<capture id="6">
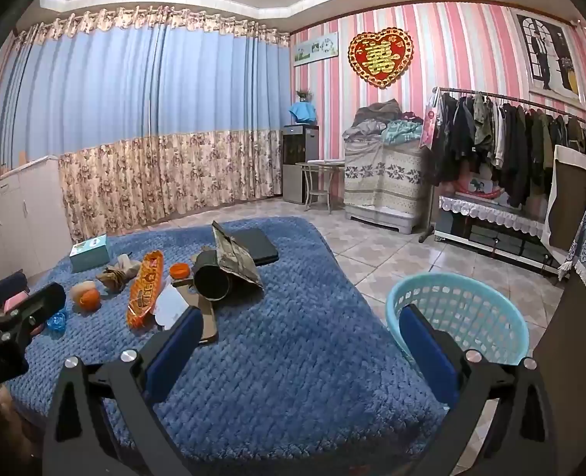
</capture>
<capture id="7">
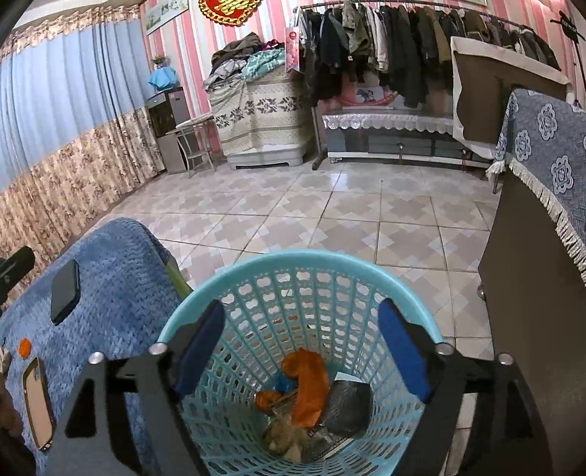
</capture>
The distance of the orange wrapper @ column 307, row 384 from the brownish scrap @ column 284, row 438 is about 9.1 centimetres.
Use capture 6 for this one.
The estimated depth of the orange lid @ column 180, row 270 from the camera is 40.1 centimetres.
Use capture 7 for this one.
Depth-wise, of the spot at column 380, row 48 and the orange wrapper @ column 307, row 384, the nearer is the orange wrapper @ column 307, row 384.
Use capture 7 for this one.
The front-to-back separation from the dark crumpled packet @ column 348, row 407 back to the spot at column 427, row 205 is 91.7 centimetres.
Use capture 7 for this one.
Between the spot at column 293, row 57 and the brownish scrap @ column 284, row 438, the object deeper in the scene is the spot at column 293, row 57.
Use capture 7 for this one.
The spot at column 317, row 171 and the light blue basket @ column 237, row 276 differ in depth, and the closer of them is the light blue basket @ column 237, row 276.
